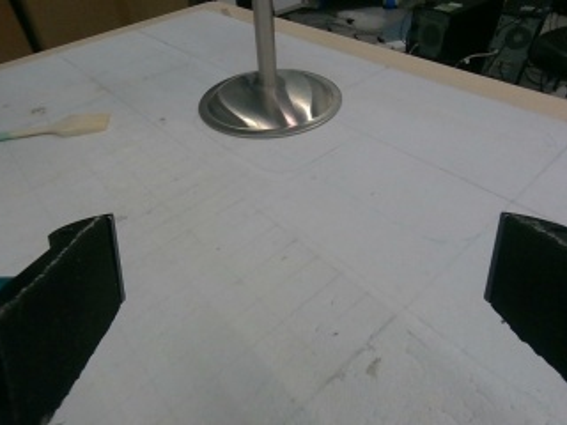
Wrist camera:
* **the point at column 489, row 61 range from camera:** 152.7 centimeters
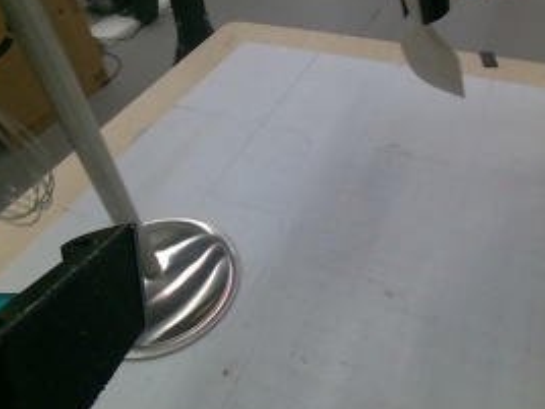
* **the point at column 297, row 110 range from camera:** 56.5 centimeters
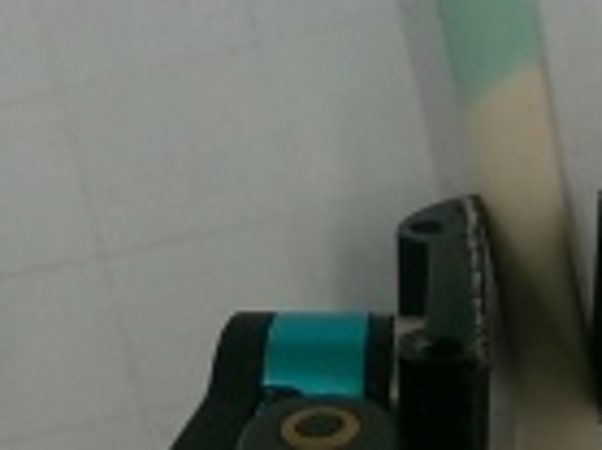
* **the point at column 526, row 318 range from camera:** 9.4 centimeters
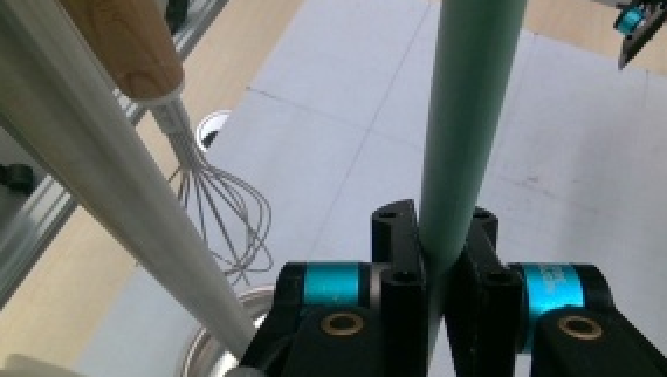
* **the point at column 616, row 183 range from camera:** 46.3 centimeters
